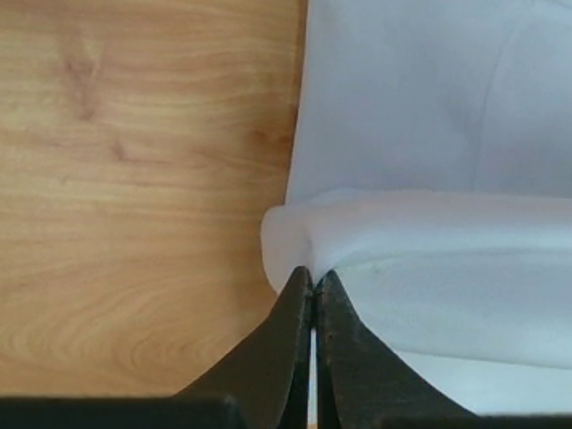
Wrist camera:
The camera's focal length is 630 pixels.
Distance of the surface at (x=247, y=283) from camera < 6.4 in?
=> no
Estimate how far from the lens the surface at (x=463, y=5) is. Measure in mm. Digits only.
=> 260
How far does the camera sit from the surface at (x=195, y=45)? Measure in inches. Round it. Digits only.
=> 10
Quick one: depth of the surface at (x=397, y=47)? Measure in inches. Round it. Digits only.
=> 10
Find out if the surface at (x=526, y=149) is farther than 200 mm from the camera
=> yes
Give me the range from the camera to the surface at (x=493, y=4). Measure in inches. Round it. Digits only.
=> 10
